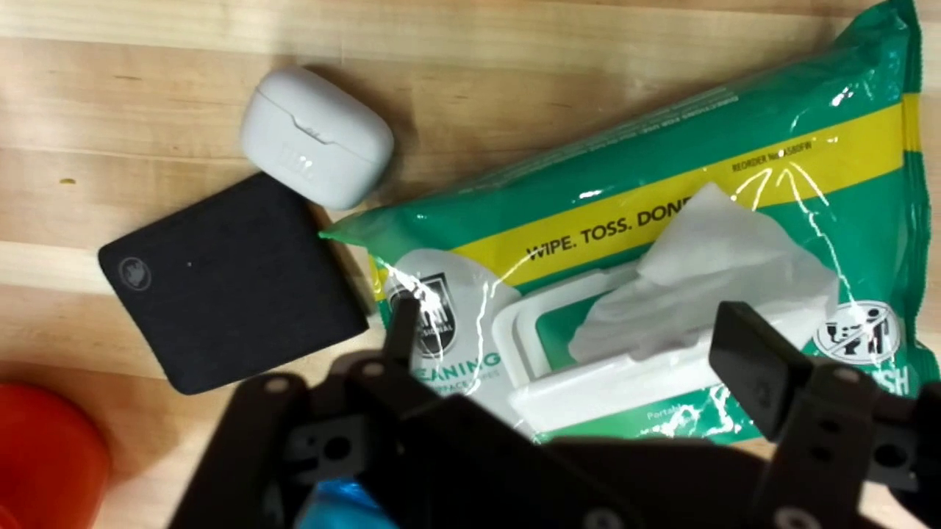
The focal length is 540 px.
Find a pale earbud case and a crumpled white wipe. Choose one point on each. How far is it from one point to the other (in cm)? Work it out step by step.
Pale earbud case: pixel (317, 136), depth ~ 22.4 cm
Crumpled white wipe: pixel (684, 294), depth ~ 18.3 cm
Offset across the image ~ 15.0 cm
Depth offset = 22.4 - 18.3 = 4.1 cm
Total distance = sqrt(offset across the image**2 + depth offset**2) = sqrt(15.0**2 + 4.1**2) = 15.6 cm
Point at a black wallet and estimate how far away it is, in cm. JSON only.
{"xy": [234, 286], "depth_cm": 26.7}
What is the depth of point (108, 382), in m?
0.319
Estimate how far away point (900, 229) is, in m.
0.194
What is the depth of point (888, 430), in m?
0.111
